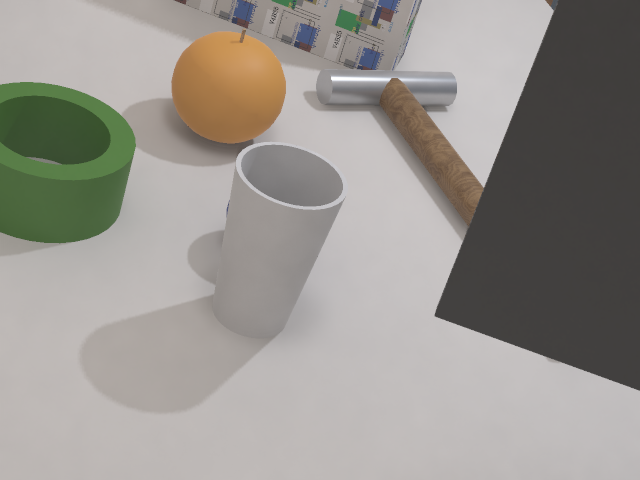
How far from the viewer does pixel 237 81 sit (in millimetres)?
1068

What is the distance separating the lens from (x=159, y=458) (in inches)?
33.31

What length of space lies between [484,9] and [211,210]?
0.47 m

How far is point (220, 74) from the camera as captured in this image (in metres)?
1.07

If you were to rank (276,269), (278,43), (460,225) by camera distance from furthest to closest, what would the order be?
(278,43), (460,225), (276,269)

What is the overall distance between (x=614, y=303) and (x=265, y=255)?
0.22 m

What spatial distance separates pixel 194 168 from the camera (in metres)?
1.08

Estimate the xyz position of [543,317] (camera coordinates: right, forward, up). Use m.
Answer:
(0.111, 0.782, -0.038)

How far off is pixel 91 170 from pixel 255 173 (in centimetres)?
10.4

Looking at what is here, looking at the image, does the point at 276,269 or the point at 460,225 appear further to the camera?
the point at 460,225

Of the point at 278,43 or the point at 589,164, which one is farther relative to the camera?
the point at 278,43

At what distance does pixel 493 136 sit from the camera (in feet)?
4.03

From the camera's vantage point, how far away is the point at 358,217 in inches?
42.75

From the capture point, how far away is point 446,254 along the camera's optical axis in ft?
3.54

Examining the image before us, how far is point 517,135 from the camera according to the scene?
0.73m

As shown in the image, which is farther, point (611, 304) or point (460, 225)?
point (460, 225)

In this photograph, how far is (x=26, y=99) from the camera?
1010 millimetres

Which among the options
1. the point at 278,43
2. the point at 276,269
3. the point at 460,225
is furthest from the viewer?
the point at 278,43

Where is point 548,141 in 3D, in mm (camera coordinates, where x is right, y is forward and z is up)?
(106, 731, 46)

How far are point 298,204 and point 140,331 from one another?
0.398ft

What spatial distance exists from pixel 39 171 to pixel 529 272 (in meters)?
0.33

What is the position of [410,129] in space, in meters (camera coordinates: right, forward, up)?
(0.067, 1.167, 0.082)

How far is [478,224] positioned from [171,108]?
424 mm
